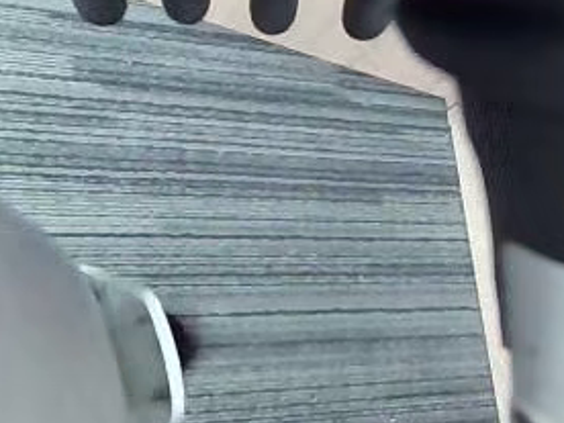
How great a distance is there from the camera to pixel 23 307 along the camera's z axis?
0.104 metres

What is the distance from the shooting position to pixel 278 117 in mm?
535

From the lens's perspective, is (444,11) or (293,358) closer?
(444,11)

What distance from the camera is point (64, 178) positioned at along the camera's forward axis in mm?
462

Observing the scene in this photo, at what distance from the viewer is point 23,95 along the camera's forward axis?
467 mm

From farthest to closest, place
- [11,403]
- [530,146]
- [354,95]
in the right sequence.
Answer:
[354,95]
[11,403]
[530,146]

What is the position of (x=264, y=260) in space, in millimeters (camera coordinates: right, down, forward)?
(-14, 38, 501)

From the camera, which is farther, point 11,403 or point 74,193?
point 74,193

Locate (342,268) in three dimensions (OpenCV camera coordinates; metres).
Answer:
(0.050, 0.046, 0.523)

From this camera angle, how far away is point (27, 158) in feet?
1.499

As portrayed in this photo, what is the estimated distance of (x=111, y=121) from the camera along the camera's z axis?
0.485 metres

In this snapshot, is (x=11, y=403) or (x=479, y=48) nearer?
(x=479, y=48)

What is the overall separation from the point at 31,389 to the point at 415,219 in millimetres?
484

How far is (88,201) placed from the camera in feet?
1.525

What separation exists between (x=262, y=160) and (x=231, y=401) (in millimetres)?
191

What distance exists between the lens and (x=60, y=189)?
1.509 feet

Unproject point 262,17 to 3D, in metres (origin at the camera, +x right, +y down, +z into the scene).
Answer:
(-0.005, -0.050, 0.153)

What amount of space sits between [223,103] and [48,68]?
0.144 metres

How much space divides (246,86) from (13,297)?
44.7 centimetres

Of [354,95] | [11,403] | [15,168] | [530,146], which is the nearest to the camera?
[530,146]

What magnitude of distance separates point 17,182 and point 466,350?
15.33 inches

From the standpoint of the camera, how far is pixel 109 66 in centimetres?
49.5

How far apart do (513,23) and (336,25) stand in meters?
0.424
